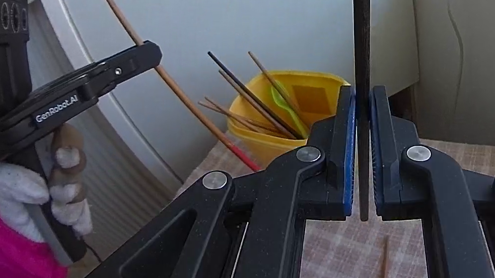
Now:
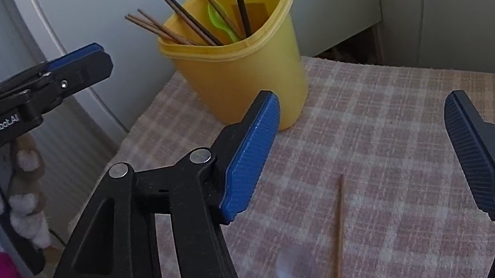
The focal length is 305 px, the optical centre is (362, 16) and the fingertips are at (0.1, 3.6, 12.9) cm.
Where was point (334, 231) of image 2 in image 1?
out of view
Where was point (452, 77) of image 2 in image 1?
[483, 152]
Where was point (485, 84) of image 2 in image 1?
out of view
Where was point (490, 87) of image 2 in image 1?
out of view
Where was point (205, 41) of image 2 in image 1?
[270, 122]
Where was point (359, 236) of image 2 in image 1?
out of view
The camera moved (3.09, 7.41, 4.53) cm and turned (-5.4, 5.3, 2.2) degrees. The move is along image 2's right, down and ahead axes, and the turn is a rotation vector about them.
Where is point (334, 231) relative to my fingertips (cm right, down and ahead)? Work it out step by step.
Match in image 1: out of view, so can't triangulate
Depth ≈ 22.0 cm
Right of the camera ≈ -2.5 cm
Down from the camera ≈ 19.1 cm
Offset = (right, down, depth) - fingertips = (-2.5, 19.1, 22.0) - (0.1, 3.6, 12.9) = (-2.6, 15.5, 9.1) cm
Would the fingertips close on that exact spot? no
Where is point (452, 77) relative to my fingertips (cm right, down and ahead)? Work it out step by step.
Match in image 1: (483, 152)
Lens distortion: too large to triangulate
Depth ≈ 35.5 cm
Right of the camera ≈ 10.9 cm
Down from the camera ≈ 7.4 cm
Offset = (right, down, depth) - fingertips = (10.9, 7.4, 35.5) - (0.1, 3.6, 12.9) = (10.8, 3.8, 22.6) cm
Would the fingertips close on that exact spot? no
